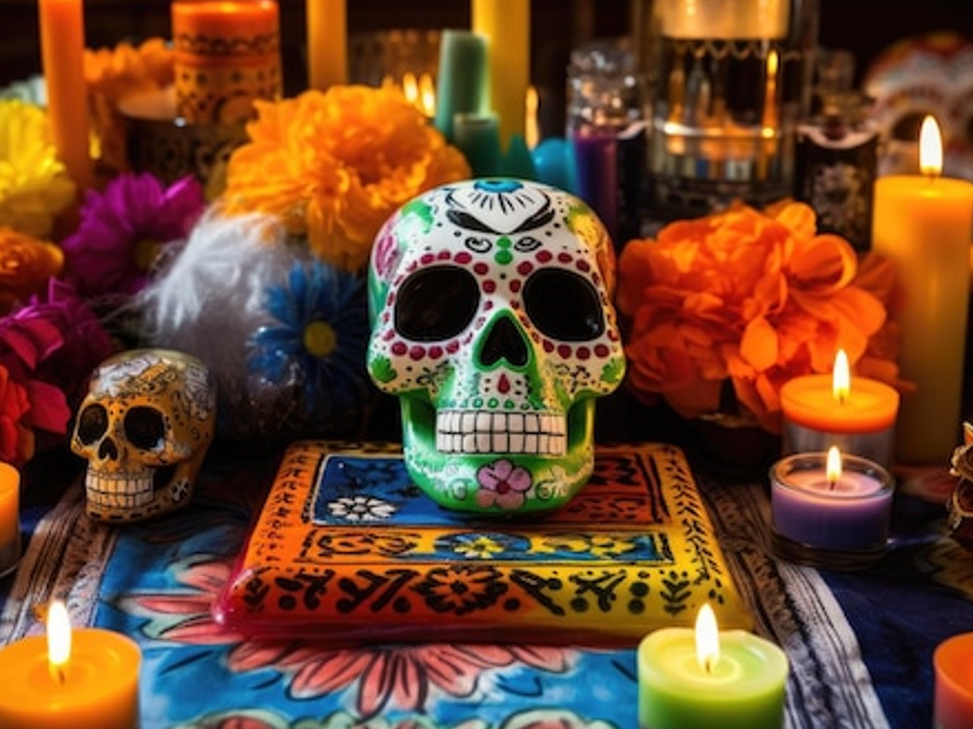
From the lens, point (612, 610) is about 94.8 centimetres away.
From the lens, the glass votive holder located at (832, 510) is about 100.5 centimetres away.
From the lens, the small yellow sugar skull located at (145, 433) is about 103.8 centimetres away.
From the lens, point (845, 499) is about 100.3 centimetres away.
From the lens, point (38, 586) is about 99.5 centimetres away.
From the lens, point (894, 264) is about 111.6 centimetres away.
